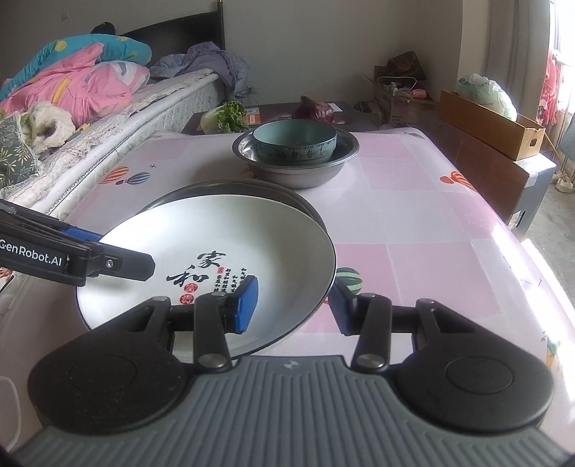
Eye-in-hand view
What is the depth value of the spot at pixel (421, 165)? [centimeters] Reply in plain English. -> The spot at pixel (421, 165) lies at roughly 39.9 cm from the camera.
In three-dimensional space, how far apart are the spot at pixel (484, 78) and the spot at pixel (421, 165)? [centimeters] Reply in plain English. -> Measured point to point, the spot at pixel (484, 78) and the spot at pixel (421, 165) are 78.3 cm apart.
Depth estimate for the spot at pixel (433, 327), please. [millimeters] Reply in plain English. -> In camera coordinates, the spot at pixel (433, 327) has a depth of 68 mm.
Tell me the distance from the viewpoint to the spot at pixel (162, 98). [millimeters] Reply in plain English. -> The z-distance from the camera to the spot at pixel (162, 98) is 816 mm.
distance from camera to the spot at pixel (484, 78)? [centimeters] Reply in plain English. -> The depth of the spot at pixel (484, 78) is 73.8 cm.
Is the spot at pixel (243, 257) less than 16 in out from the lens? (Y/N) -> Y
